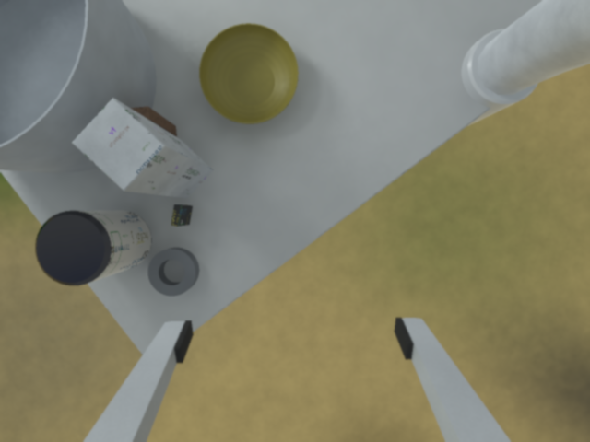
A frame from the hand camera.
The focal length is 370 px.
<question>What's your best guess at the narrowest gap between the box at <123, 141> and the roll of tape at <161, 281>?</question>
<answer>approx. 63 millimeters</answer>
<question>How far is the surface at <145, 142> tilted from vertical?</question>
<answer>approx. 90°</answer>
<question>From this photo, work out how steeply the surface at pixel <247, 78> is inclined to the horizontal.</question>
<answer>approx. 0°</answer>
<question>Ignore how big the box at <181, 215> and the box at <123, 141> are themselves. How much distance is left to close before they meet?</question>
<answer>approx. 8 millimeters</answer>
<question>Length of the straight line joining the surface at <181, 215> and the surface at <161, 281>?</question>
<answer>approx. 90 millimeters</answer>
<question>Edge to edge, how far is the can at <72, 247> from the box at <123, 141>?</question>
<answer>approx. 57 millimeters</answer>
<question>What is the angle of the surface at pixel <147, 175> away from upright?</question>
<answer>approx. 0°</answer>
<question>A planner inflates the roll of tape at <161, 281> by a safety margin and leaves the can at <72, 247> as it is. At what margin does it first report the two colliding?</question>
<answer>approx. 11 millimeters</answer>
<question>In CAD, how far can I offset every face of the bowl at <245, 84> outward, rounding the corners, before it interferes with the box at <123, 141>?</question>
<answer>approx. 55 millimeters</answer>
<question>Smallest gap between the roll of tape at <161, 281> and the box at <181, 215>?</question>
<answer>approx. 31 millimeters</answer>
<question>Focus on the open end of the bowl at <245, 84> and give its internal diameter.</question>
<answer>approx. 113 millimeters</answer>
